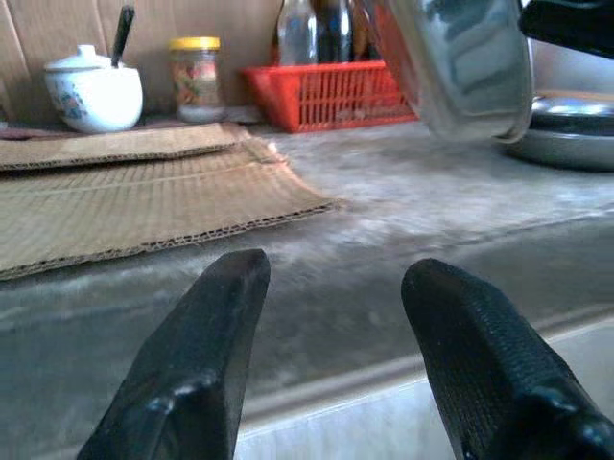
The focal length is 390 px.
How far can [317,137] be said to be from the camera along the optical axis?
18.52 inches

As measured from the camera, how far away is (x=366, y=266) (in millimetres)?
194

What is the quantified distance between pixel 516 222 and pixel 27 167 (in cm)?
36.5

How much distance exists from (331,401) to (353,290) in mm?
74

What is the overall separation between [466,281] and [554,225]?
0.18 m

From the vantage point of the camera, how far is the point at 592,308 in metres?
0.27

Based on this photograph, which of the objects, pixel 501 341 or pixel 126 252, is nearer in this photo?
pixel 501 341

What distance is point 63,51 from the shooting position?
563 mm

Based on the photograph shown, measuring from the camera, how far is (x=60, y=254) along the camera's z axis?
189 millimetres

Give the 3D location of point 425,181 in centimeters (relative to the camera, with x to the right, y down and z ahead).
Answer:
(8.7, -3.4, 29.3)

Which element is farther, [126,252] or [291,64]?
[291,64]

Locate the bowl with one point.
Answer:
(460, 67)

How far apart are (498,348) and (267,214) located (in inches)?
6.72

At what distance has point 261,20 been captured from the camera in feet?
2.05

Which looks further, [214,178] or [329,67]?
[329,67]

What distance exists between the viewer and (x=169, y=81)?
0.62 m

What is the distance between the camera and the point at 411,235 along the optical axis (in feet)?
0.69

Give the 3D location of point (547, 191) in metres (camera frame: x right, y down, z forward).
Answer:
(0.162, -0.025, 0.267)
